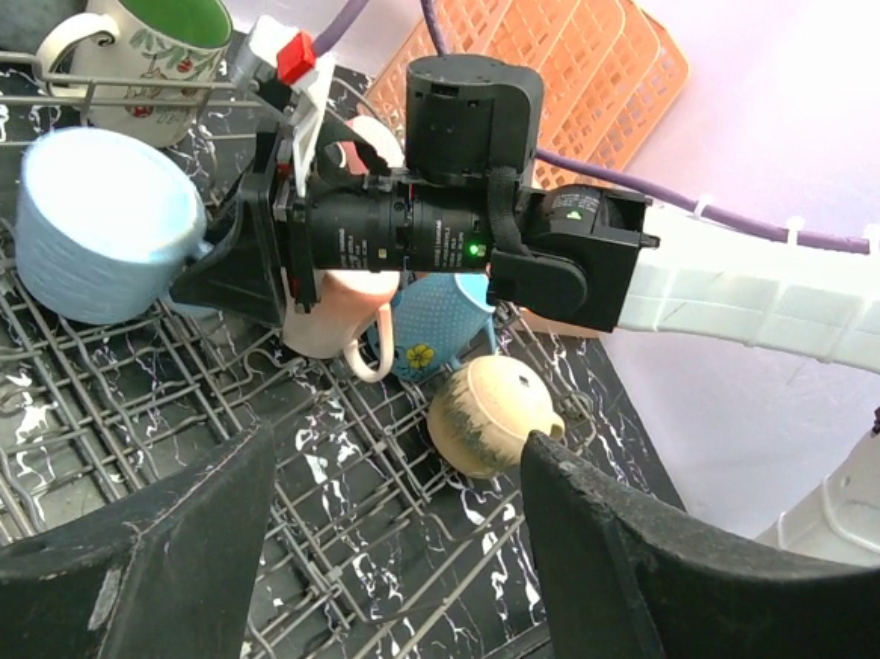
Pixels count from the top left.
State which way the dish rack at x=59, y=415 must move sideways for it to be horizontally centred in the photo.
right
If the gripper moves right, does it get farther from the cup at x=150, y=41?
yes
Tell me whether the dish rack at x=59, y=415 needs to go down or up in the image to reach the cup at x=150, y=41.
up
